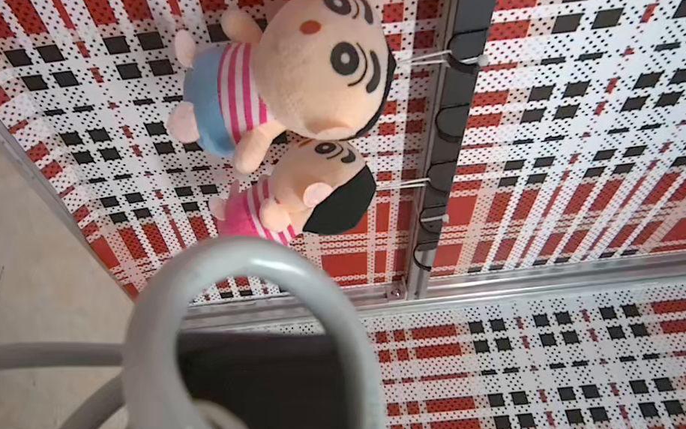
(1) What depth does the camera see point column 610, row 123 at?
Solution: About 61.3 centimetres.
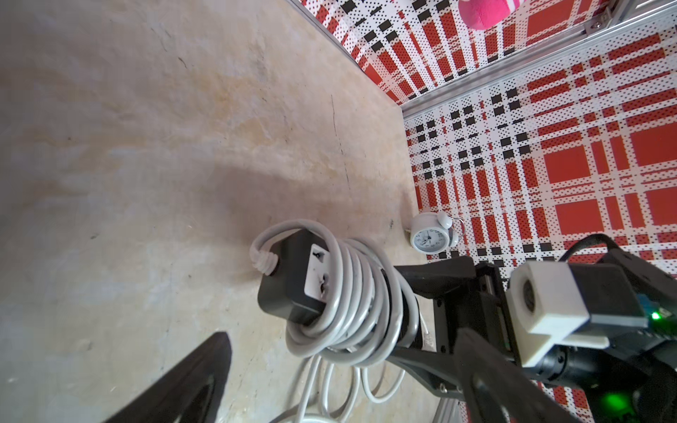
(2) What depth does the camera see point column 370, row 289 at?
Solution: About 16.4 centimetres.
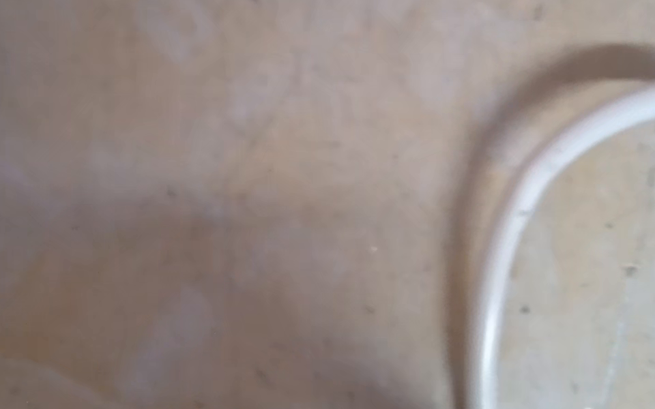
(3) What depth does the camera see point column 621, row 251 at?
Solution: About 11.0 centimetres.
